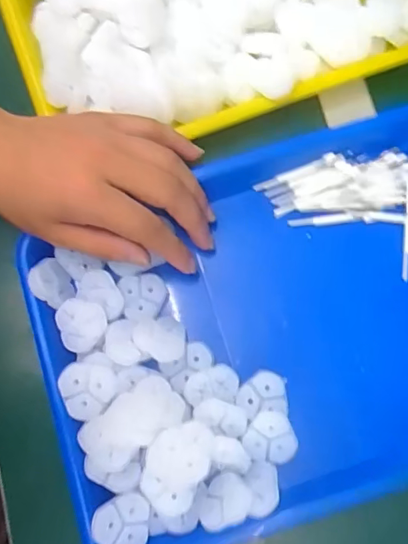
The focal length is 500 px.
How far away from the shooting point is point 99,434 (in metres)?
0.32

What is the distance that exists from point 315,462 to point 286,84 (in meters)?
0.28

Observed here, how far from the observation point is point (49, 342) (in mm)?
349

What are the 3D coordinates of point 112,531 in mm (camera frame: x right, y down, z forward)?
(-57, 163, 313)

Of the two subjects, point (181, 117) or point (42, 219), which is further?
point (181, 117)

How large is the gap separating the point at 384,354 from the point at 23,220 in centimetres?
26.6

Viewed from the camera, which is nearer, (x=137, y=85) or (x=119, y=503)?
(x=119, y=503)

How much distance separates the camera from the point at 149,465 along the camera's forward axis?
0.32 metres

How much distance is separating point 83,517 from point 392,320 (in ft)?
0.82

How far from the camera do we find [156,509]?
0.33 meters

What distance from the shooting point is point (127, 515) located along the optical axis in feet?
1.04

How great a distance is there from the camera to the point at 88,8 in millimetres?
393

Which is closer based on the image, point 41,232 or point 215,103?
point 41,232

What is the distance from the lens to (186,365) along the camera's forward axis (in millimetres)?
349

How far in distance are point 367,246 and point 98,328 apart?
8.10 inches

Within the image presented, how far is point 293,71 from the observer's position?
1.275ft

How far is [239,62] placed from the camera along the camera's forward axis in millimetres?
383

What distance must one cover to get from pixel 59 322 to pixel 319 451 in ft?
0.66

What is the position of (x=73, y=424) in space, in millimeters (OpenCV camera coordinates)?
(-85, 100, 332)

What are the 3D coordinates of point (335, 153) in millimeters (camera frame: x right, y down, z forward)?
(100, -89, 375)

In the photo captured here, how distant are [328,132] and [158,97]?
0.426 feet
